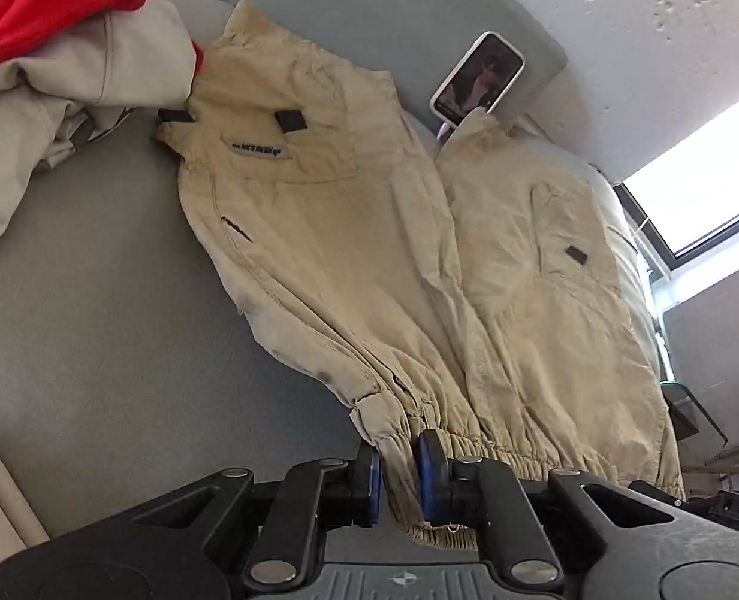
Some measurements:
Need depth of the spot at (634, 463) from the camera.
A. 544 millimetres
B. 890 millimetres
C. 332 millimetres

C

Estimate the distance from the camera to the spot at (61, 93).
A. 387 millimetres
B. 180 millimetres
C. 832 millimetres

B

Between the spot at (275, 433) and the spot at (96, 406), what's closest to the camera?
A. the spot at (96, 406)
B. the spot at (275, 433)

A

How far is the spot at (670, 121) from where the picture was taken?
A. 398 millimetres
B. 739 millimetres

B

How far back from the lens is the spot at (200, 454)?
A. 188 millimetres
B. 88 millimetres

A

depth from camera for the spot at (320, 438)
A. 112 millimetres
B. 26 millimetres
C. 54 millimetres
D. 234 millimetres

D

Distance of the spot at (320, 438) relative to the spot at (96, 406)?
A. 425 millimetres
B. 227 millimetres
C. 796 millimetres
D. 121 millimetres

D

How far do you reckon the spot at (634, 463) is from the spot at (670, 121)?
A. 402 millimetres
B. 787 millimetres
C. 1542 millimetres
D. 205 millimetres

B

